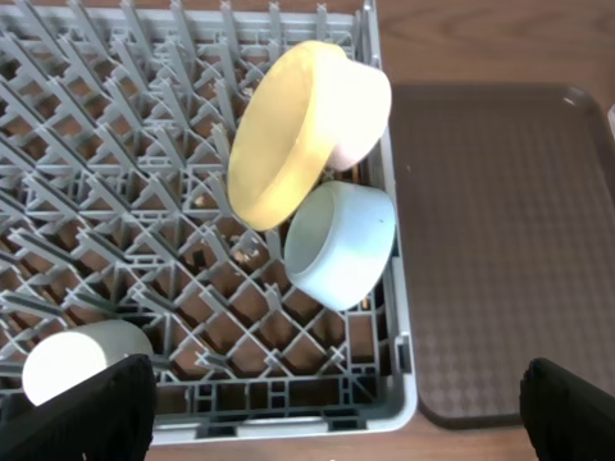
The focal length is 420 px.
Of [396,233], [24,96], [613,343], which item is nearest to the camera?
[396,233]

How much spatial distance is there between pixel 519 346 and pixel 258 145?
0.333 metres

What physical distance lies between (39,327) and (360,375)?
1.011 feet

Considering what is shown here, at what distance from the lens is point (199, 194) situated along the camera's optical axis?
467 mm

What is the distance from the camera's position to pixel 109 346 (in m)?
0.331

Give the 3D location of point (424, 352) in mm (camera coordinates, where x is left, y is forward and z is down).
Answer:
(-119, 415, 124)

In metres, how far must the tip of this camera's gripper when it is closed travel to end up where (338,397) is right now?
0.325

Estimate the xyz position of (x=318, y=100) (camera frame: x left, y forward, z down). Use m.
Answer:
(-0.009, 0.314, -0.098)

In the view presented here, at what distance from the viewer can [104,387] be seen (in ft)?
0.259

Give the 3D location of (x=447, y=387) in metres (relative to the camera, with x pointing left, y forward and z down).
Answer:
(-0.140, 0.403, 0.156)

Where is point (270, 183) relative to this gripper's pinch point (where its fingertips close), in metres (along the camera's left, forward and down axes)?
(0.035, 0.241, -0.071)

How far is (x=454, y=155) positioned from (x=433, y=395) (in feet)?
0.909

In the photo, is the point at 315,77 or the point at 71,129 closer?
the point at 315,77

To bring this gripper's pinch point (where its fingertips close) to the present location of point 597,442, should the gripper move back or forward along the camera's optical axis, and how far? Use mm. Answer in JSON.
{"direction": "back", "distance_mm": 30}

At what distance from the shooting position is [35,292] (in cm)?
41.8

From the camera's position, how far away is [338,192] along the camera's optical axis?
1.143 feet

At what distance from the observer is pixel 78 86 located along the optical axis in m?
0.519

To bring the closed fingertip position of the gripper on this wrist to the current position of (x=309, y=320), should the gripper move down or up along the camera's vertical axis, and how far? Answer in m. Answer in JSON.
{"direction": "down", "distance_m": 0.058}

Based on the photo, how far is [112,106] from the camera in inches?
19.52

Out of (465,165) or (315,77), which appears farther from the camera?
(465,165)

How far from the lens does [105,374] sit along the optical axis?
83mm

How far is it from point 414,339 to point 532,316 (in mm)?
133

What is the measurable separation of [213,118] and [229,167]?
0.105m

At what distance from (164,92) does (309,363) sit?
1.006 feet

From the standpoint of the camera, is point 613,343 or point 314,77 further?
point 613,343

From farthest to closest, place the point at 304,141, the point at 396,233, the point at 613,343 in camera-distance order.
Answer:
the point at 613,343 > the point at 396,233 > the point at 304,141

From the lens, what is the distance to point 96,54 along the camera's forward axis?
52.8cm
